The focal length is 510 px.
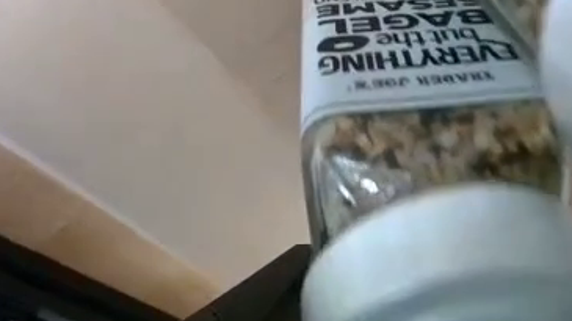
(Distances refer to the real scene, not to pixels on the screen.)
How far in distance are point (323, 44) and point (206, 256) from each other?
0.142 m

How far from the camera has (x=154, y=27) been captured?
152mm

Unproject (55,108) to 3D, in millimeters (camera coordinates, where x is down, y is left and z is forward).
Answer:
(-16, 71, 172)

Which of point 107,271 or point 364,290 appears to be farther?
point 107,271

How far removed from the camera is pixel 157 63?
0.159 metres

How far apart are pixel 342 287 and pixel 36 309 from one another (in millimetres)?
177

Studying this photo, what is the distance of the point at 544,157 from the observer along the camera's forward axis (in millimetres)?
67

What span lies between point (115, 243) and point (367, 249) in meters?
0.170

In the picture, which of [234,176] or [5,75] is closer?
[5,75]

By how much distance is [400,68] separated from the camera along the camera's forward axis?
0.082 metres

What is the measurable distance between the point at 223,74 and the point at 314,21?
0.064m

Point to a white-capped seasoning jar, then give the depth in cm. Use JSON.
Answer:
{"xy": [461, 232], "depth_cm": 5.6}

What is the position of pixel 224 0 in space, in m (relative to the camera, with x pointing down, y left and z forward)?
(-0.044, 0.016, 0.145)

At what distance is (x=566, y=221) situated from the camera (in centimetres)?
5.8

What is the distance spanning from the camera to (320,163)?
7.5 centimetres

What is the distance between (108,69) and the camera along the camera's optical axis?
0.162 metres

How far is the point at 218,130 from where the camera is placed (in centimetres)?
17.4

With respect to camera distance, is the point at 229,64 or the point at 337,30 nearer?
the point at 337,30
